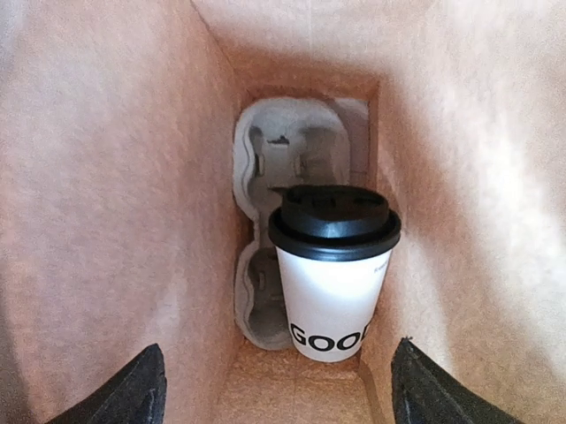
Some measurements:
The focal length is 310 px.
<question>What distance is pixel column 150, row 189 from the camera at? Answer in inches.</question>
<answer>about 4.5 inches</answer>
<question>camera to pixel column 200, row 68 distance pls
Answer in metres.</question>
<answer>about 0.148 metres</answer>
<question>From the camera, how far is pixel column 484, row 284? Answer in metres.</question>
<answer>about 0.094 metres</answer>
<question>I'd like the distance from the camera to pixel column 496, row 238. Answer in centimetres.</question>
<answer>about 8.9 centimetres</answer>
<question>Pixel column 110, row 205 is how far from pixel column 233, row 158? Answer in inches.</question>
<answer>about 5.8 inches</answer>
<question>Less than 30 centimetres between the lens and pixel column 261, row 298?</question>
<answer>yes</answer>
